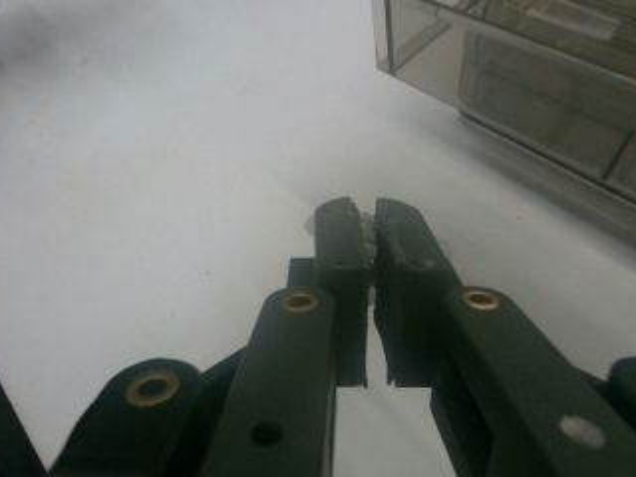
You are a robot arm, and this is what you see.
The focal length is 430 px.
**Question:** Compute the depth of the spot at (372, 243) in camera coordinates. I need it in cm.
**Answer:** Approx. 10cm.

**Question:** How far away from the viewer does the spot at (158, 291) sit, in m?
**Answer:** Approx. 0.20m.

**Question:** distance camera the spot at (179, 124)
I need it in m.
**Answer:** Approx. 0.25m.

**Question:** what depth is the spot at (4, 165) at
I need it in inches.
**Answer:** Approx. 10in.

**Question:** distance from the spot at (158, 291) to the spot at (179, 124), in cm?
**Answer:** Approx. 11cm.

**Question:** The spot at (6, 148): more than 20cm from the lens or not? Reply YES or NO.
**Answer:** YES.

